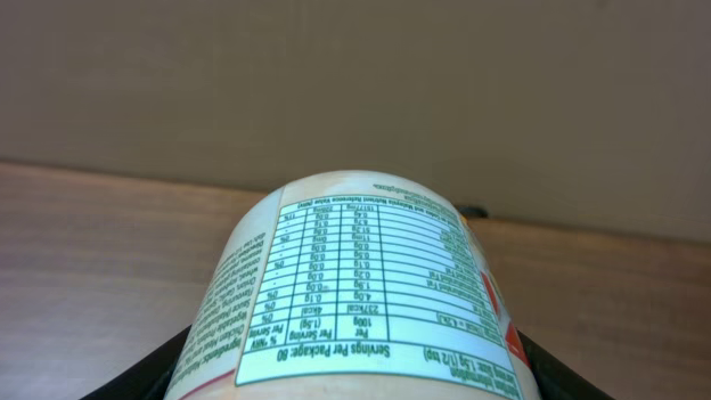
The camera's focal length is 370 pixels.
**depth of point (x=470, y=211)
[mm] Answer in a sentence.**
Point (x=470, y=211) appears at a camera distance of 350 mm.

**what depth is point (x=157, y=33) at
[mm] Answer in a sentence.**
The image puts point (x=157, y=33) at a depth of 230 mm.

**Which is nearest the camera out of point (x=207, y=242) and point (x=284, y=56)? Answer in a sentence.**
Of point (x=207, y=242) and point (x=284, y=56), the one in front from the camera's view is point (x=284, y=56).

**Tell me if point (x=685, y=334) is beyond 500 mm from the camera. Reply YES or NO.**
NO

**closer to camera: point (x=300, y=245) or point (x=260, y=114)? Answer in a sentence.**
When point (x=300, y=245) and point (x=260, y=114) are compared by distance to the camera, the closer is point (x=300, y=245).

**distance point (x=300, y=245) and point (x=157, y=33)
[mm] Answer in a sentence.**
The vector from point (x=300, y=245) to point (x=157, y=33) has a length of 224 mm.

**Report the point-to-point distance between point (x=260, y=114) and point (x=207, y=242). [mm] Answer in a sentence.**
The vector from point (x=260, y=114) to point (x=207, y=242) has a length of 122 mm.

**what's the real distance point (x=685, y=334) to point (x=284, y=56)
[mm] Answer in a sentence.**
Taking depth into account, point (x=685, y=334) and point (x=284, y=56) are 387 mm apart.

